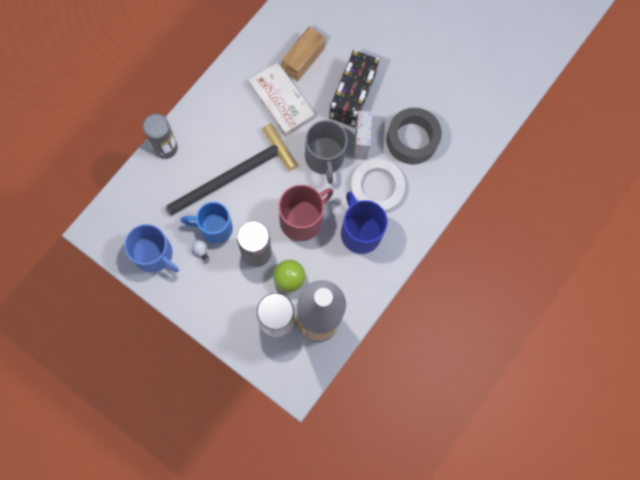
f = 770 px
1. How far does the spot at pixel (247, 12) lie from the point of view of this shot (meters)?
2.61 meters
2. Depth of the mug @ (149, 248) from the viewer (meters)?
1.62 meters
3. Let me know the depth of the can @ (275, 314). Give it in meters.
1.49 meters
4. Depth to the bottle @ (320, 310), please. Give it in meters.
1.33 meters
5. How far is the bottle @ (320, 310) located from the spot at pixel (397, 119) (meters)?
0.54 meters
